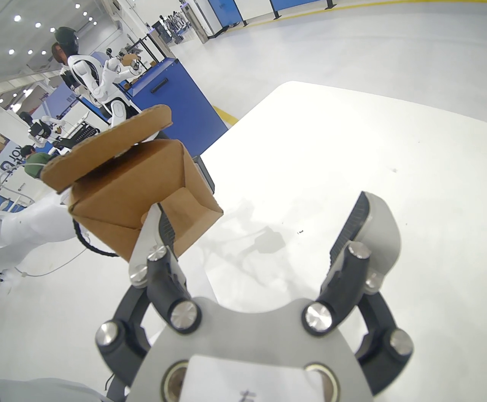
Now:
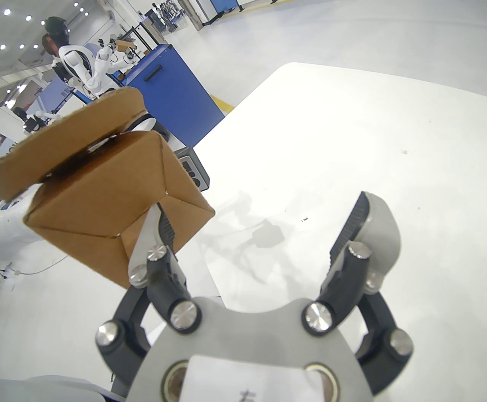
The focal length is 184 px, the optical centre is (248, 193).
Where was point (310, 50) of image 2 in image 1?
[310, 65]
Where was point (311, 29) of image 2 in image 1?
[312, 45]
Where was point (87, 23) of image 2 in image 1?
[95, 32]
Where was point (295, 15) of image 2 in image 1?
[296, 31]
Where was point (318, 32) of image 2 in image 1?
[319, 49]
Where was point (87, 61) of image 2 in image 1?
[95, 71]
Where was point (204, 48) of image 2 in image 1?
[208, 60]
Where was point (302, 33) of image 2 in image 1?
[303, 49]
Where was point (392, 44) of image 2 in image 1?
[390, 61]
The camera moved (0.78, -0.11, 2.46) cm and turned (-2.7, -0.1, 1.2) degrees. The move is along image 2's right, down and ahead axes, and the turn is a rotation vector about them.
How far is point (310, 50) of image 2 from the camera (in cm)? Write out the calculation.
Same point in image 1: (310, 65)
Lens distortion: small
Corrected for the turn = (310, 65) rotated by (2.7, 0.1, -1.2) degrees = (310, 50)
Disparity in x = 310 - 310 = 0 px, too small to triangulate
Depth by eye ~ 195.3 cm
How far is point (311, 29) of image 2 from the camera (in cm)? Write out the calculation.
Same point in image 1: (312, 45)
Lens distortion: too large to triangulate
Depth by eye ~ 219.3 cm
